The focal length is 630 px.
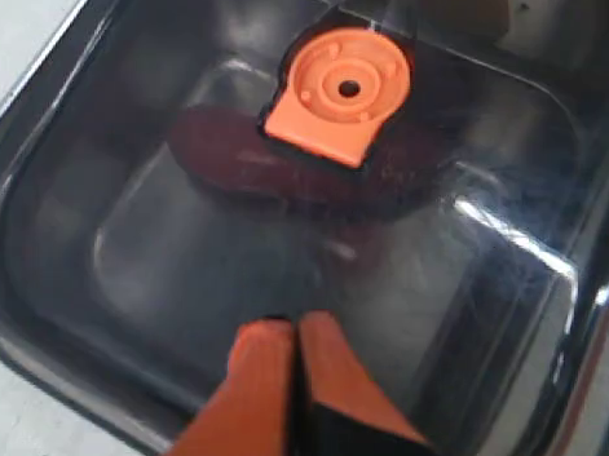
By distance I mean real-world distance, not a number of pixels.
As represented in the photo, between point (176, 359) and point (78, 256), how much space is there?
0.160 ft

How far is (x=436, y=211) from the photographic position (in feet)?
0.69

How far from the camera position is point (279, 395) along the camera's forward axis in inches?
3.50

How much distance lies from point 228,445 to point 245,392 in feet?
0.04

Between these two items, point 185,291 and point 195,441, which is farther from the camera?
point 185,291

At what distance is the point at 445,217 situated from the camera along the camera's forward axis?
21.0 centimetres

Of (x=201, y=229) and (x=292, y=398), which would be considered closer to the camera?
(x=292, y=398)

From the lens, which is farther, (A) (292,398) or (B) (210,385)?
(B) (210,385)

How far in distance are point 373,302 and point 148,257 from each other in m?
0.08

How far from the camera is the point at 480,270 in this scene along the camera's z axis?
0.662 ft

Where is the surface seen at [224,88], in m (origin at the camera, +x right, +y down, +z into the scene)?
(-0.029, -0.050, 0.226)

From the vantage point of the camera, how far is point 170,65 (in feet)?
0.70

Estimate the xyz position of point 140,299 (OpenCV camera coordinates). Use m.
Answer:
(-0.055, 0.024, 0.212)

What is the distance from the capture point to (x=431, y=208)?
0.695 ft

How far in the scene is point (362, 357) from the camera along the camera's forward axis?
0.657 feet

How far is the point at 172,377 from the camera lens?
202 millimetres

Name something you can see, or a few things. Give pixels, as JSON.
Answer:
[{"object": "sausage", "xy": [224, 156]}]

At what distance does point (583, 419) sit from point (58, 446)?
0.15 m
